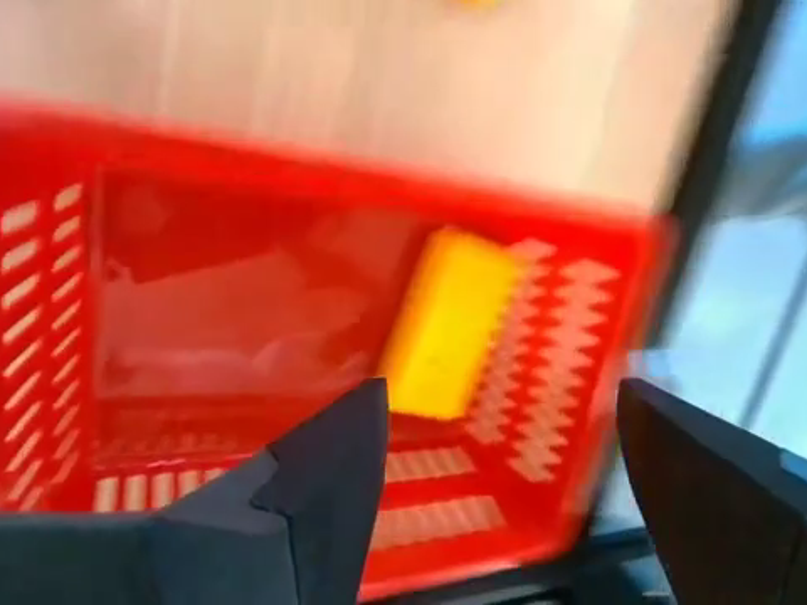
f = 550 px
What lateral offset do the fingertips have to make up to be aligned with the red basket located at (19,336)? Left by 9.8 centimetres.
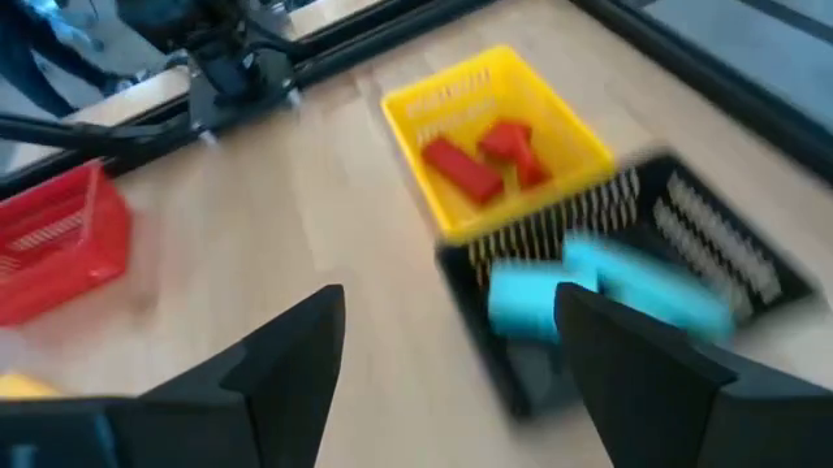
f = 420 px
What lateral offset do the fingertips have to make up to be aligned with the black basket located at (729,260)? Right by 16.2 centimetres.
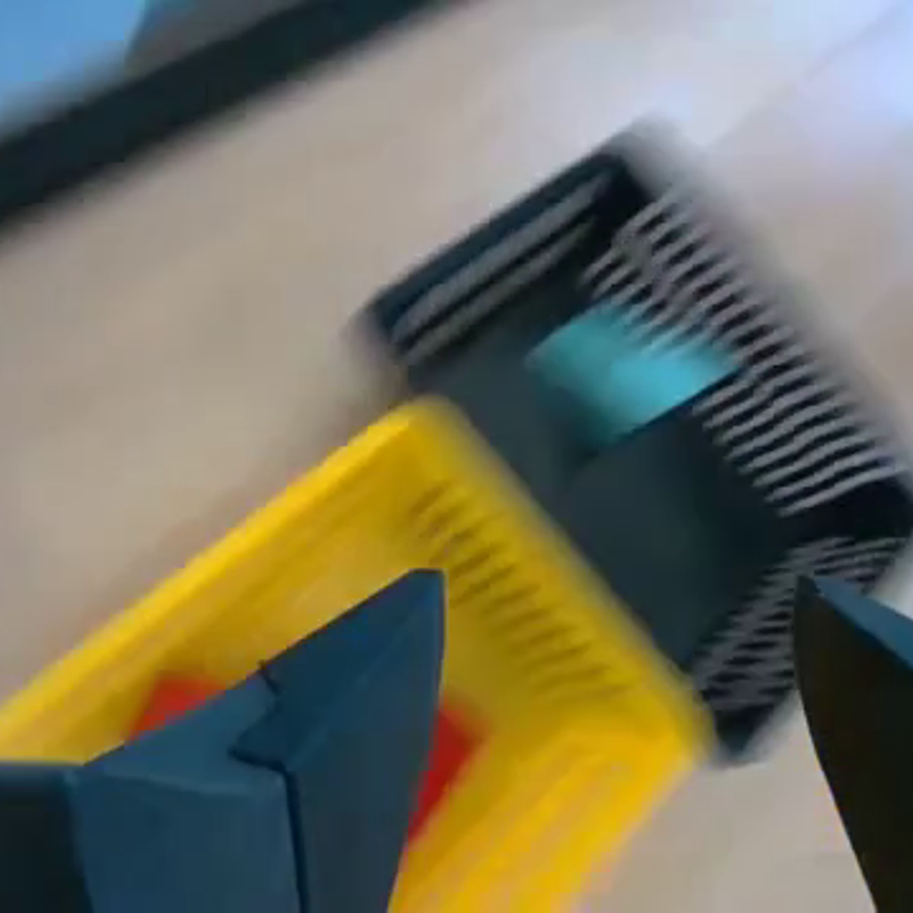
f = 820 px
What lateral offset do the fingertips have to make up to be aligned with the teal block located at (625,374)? Right by 1.8 centimetres.
